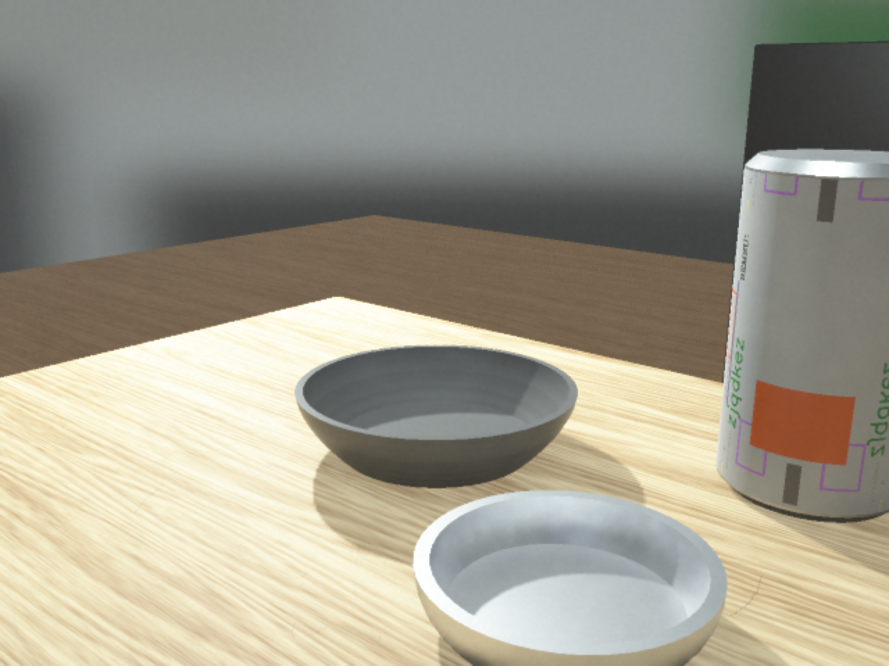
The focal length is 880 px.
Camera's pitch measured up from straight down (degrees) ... 74
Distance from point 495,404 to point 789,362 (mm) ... 140
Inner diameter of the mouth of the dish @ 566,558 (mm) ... 76
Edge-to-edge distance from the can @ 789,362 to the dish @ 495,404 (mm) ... 54
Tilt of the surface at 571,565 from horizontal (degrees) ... 0
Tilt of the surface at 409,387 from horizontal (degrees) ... 51
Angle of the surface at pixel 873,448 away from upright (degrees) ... 0
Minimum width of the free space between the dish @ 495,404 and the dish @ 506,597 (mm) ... 29
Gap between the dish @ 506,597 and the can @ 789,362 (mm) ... 58
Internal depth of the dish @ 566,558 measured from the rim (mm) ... 14
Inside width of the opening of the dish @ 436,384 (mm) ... 108
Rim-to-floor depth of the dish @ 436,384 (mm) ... 23
